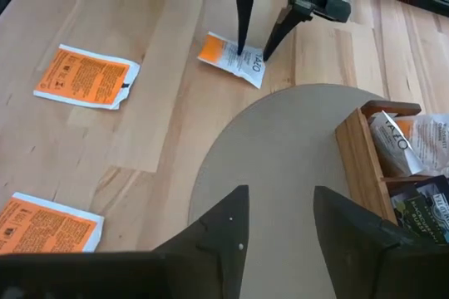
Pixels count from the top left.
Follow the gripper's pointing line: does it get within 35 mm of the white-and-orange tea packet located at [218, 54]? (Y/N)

N

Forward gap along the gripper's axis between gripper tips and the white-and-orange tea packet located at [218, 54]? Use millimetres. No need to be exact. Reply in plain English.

Looking down the gripper's axis, the fingertips are behind the white-and-orange tea packet located at [218, 54] by 256 mm.

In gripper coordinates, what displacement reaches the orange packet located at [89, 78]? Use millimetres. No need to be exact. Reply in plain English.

The TCP reaches the orange packet located at [89, 78] after a tool-frame translation of 187 mm to the left, 29 mm up and 188 mm forward.

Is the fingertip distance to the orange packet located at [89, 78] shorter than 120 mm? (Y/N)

N

